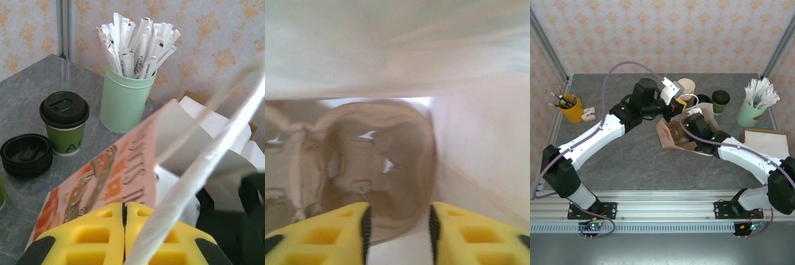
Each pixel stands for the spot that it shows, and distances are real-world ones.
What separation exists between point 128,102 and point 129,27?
153 millimetres

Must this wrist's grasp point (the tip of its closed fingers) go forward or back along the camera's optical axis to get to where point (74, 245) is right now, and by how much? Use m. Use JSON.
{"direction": "back", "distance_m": 0.035}

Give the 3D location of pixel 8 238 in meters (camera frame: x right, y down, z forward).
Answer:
(-0.196, 0.168, 0.330)

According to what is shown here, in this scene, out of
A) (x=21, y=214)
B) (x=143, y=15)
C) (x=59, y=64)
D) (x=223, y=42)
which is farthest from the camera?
(x=59, y=64)

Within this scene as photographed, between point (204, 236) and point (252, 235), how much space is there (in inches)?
1.81

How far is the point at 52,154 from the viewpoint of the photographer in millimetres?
408

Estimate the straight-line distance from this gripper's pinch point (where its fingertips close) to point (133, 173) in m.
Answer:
0.03

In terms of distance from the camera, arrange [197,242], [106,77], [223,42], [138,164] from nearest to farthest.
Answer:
[197,242], [138,164], [106,77], [223,42]

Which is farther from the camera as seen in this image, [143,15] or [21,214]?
[143,15]

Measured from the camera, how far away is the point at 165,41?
1.285 feet

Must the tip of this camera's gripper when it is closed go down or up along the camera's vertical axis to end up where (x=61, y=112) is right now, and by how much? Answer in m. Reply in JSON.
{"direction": "up", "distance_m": 0.069}

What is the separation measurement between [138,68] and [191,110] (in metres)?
0.22

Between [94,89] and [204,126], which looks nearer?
[204,126]

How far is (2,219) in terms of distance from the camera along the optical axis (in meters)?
0.35

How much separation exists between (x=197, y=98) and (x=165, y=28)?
10.80 inches

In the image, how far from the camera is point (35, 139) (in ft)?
1.38

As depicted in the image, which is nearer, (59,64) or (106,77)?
(106,77)

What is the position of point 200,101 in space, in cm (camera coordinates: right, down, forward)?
(19.8, -9.2, 64.9)

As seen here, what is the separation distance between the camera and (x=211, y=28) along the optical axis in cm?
52.6

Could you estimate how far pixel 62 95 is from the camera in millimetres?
395

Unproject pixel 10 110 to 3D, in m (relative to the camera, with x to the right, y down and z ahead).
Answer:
(-0.293, -0.054, 0.506)

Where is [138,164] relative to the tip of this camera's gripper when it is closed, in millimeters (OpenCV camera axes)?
(7, -17, 32)

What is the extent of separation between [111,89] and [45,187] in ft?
0.77

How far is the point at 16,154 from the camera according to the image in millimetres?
396

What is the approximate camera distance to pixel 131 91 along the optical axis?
441 millimetres

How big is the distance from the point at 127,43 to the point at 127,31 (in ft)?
0.10

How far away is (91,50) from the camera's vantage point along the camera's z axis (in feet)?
2.34
